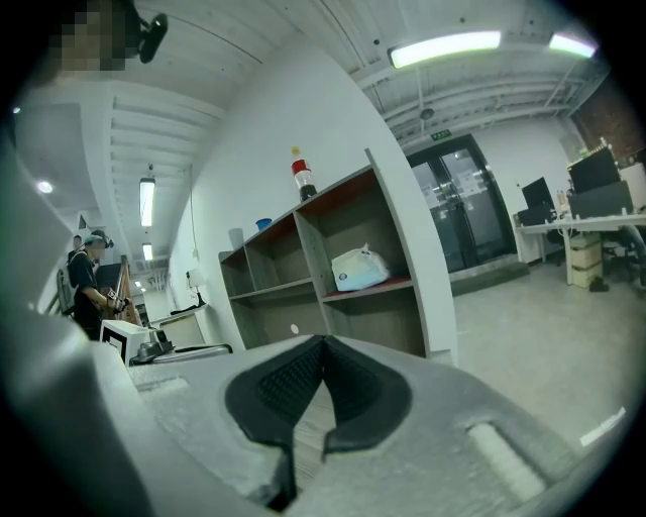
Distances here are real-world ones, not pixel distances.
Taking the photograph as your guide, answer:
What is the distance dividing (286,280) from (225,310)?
2.750 feet

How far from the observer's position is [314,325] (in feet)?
2.035

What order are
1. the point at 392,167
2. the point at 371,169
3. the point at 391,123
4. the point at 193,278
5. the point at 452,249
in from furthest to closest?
the point at 452,249, the point at 391,123, the point at 193,278, the point at 392,167, the point at 371,169

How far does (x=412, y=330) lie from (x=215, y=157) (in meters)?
1.778

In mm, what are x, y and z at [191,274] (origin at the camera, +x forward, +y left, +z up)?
(1176, 1265, -144)

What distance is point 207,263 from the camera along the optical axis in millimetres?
1223

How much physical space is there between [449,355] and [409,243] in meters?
0.366

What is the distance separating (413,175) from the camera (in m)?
0.368

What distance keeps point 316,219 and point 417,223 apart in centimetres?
32.0

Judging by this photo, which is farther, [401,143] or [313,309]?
[401,143]

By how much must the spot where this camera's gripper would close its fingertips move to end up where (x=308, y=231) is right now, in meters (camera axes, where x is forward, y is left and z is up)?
(0.354, 0.042, 0.137)

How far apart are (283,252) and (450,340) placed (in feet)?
2.305

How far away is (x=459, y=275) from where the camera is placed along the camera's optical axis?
215.2 cm

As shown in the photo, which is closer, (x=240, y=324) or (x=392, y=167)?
(x=392, y=167)

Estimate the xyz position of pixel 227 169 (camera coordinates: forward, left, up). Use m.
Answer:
(0.897, 0.696, 0.648)

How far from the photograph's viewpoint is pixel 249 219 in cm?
77.2

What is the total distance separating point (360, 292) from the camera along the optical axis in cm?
35.9

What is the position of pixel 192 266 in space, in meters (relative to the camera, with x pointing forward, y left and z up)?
(1.570, 1.665, -0.089)

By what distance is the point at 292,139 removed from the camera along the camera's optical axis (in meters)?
0.573

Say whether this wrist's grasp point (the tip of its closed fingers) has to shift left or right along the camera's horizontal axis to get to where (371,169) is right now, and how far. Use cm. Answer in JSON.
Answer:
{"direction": "right", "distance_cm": 11.7}

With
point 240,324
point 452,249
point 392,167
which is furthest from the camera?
point 452,249

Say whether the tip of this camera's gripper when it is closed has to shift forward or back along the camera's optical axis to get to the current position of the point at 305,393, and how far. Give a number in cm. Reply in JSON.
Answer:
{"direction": "back", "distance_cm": 2.9}

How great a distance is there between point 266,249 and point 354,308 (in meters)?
0.464

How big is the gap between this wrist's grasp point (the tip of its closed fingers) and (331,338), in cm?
1.4

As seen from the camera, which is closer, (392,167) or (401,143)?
(392,167)

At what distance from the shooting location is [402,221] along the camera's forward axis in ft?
1.315

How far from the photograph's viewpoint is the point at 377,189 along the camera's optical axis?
425mm
